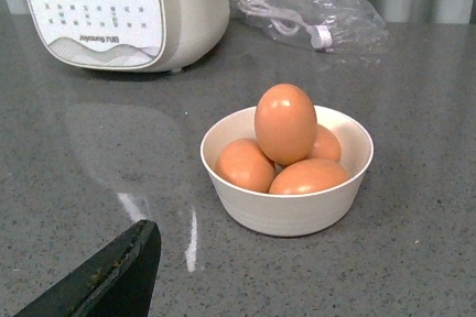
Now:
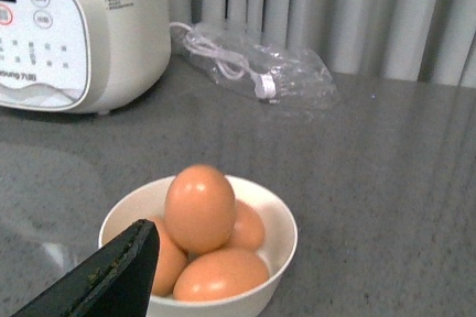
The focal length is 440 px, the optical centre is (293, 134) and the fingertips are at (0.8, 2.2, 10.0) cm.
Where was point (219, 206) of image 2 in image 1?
[304, 119]
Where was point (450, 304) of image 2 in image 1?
out of view
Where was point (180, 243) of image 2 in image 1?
[268, 156]
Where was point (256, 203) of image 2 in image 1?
[331, 125]
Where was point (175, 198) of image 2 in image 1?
[264, 115]
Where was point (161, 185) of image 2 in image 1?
[244, 113]
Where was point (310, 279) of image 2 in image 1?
[384, 190]
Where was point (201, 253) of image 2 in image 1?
[287, 164]
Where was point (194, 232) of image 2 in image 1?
[282, 144]
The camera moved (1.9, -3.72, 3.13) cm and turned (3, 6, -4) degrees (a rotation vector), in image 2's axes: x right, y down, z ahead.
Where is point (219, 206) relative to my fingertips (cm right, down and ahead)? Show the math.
Same point in image 1: (304, 119)
Lens distortion: small
Without the rotation = (304, 119) rotated by (-3, -6, 4) degrees = (258, 141)
Parallax in y = 141 − 206 = -65 px
Pixels from centre = 141 − 134 = 7 px
Depth = (focal length × move down − pixels from centre × move ahead) ÷ parallax = (440 × (-3.72) − 7 × 3.13) ÷ (-65) = (-1636.8 − 21.91) ÷ (-65) = -1658.71 ÷ (-65) = 25.5 cm
Right of the camera = (x − centre x) × depth ÷ focal length = (219 − 293) × 25.5 ÷ 440 = -4.3 cm
Down from the camera = (y − centre y) × depth ÷ focal length = (206 − 134) × 25.5 ÷ 440 = 4.2 cm
From the fingertips = (right, down, depth) − fingertips = (-4.3, 4.2, 25.5) − (0.8, 2.2, 10.0) = (-5.1, 2.0, 15.5) cm
Between the fingers? no
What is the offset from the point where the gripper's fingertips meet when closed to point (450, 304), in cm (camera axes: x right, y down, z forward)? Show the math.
Same point in image 1: out of view, so can't triangulate
Depth by eye ≈ 29.8 cm
Right of the camera = (x − centre x) × depth ÷ focal length = (450 − 293) × 29.8 ÷ 440 = 10.6 cm
Down from the camera = (y − centre y) × depth ÷ focal length = (304 − 134) × 29.8 ÷ 440 = 11.5 cm
From the fingertips = (right, down, depth) − fingertips = (10.6, 11.5, 29.8) − (0.8, 2.2, 10.0) = (9.8, 9.3, 19.8) cm
Between the fingers? no
